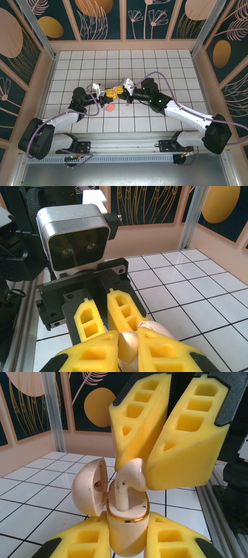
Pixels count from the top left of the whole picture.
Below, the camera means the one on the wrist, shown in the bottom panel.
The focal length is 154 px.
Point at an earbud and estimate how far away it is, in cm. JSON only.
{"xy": [129, 480], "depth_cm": 6.8}
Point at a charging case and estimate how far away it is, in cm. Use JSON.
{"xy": [127, 529], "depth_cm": 6.8}
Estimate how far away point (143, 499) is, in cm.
7.7
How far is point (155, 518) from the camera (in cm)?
7.9
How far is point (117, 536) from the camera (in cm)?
7.1
